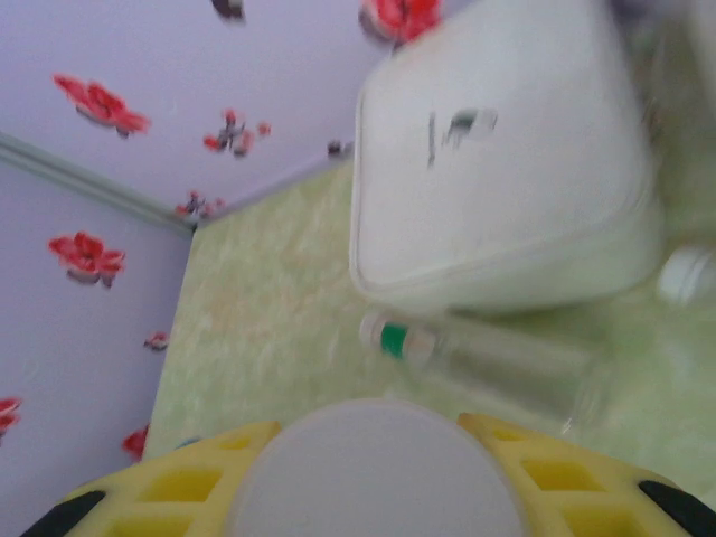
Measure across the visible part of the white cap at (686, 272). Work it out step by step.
Actual span ≈ 3.5 cm
Opposite edges: (686, 246), (686, 303)
Span in the image = 303 − 246 = 57 px
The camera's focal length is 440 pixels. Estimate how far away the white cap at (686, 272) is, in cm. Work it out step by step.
Depth = focal length × actual span / span in the image = 440 × 3.5 / 57 = 27.0 cm
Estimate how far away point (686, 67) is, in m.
0.333
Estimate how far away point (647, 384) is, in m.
0.285
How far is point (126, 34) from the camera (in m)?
0.471
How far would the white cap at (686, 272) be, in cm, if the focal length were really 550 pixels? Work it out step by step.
Depth = focal length × actual span / span in the image = 550 × 3.5 / 57 = 33.8 cm
